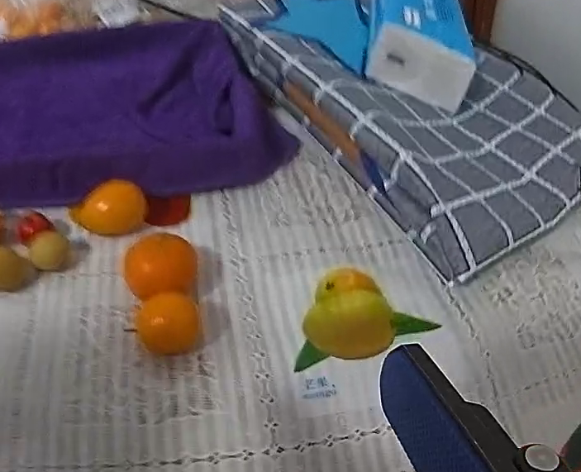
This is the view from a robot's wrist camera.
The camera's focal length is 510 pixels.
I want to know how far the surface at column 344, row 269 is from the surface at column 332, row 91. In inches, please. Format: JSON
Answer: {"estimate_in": 5.2}
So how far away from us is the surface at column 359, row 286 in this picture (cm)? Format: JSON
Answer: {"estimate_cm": 29.6}
